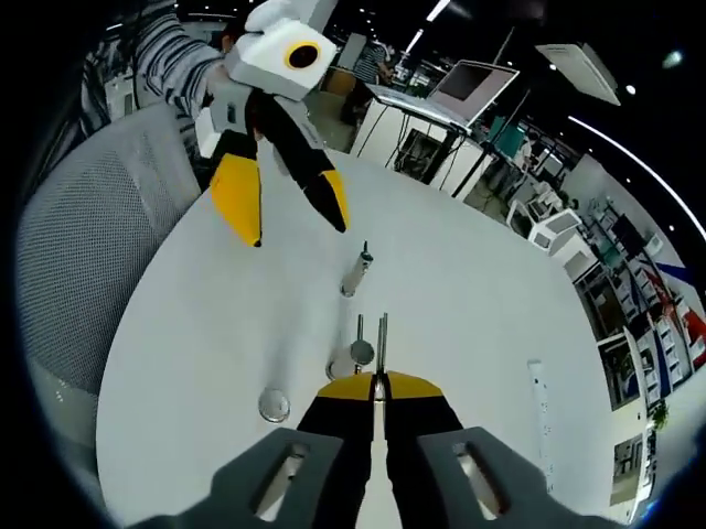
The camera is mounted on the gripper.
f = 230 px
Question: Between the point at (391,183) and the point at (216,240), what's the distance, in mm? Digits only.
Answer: 371

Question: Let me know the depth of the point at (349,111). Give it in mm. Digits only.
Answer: 3079

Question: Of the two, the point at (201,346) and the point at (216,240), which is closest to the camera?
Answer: point at (201,346)

